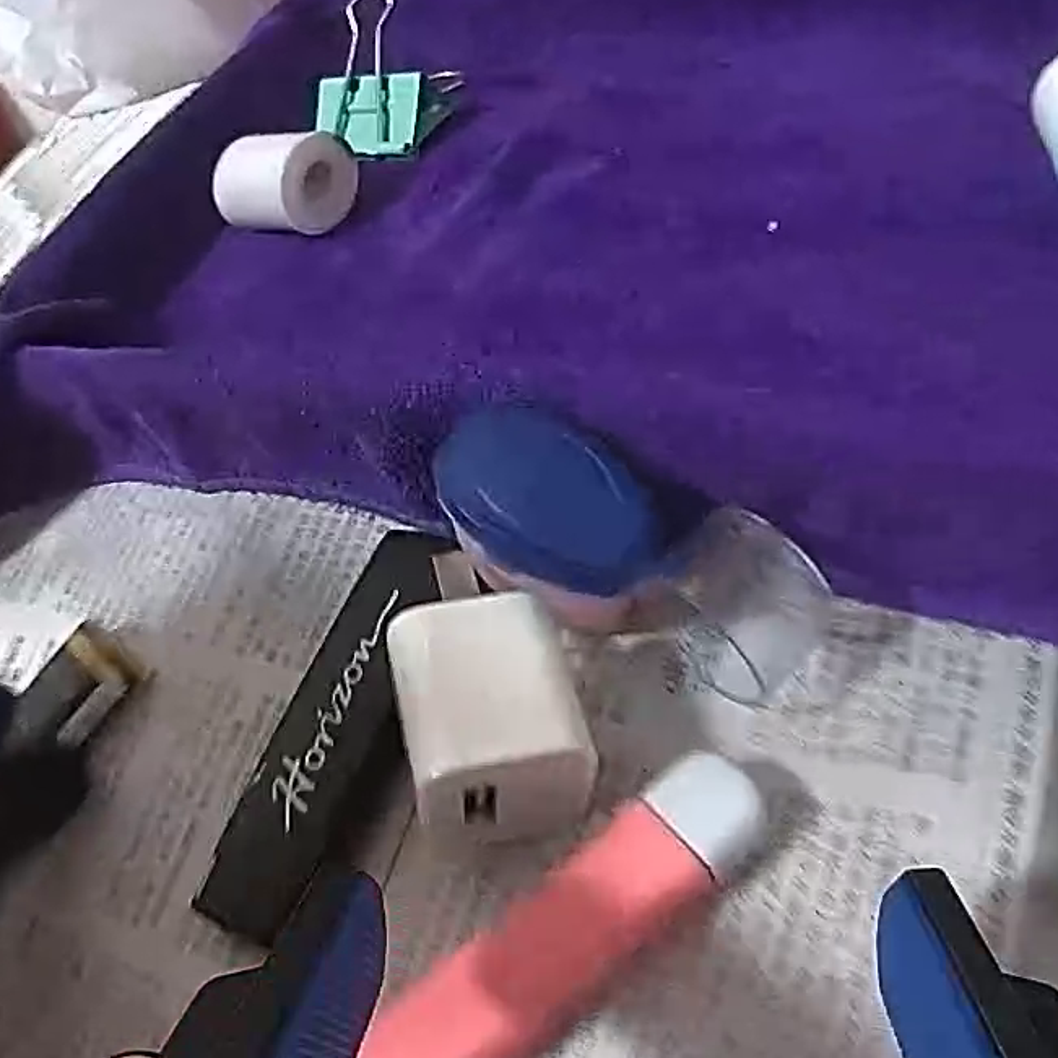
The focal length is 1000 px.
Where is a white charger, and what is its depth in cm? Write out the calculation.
Position in the image: (498, 745)
Opposite edges: (472, 598), (516, 837)
Span in the image = sqrt((516 - 472)^2 + (837 - 598)^2) = 243 px
True span: about 3.6 cm
Distance from the camera = focal length * true span / span in the image = 1000 * 3.6 / 243 = 14.8 cm
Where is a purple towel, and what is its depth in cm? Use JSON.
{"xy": [741, 210], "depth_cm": 22.0}
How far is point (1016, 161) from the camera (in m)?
0.214
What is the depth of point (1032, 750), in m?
0.146
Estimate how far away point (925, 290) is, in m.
0.196
